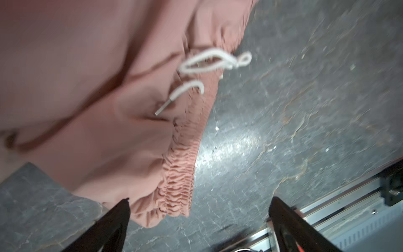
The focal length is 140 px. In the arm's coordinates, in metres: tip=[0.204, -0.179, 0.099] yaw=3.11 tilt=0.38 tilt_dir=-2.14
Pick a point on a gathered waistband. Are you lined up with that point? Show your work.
Gathered waistband: at (183, 166)
Where the gripper would land: (185, 163)
Error right in the image ~ -0.003 m
Error up in the image ~ -0.002 m
Image right, in the arm's axes = (cos(yaw), sin(yaw)) = (cos(3.11), sin(3.11)) = (-1.000, 0.032)
Image up, in the arm's axes = (-sin(yaw), cos(yaw)) = (-0.032, -1.000)
Move = error right * image right + error up * image up = -0.003 * (-1.000, 0.032) + (-0.002) * (-0.032, -1.000) = (0.003, 0.002) m
Goal = tip + move = (0.204, -0.179) + (0.003, 0.002) = (0.207, -0.177) m
Distance to move = sqrt(0.003**2 + 0.002**2) = 0.004 m
Lined up (within 0.02 m)? 0.004 < 0.02, so yes
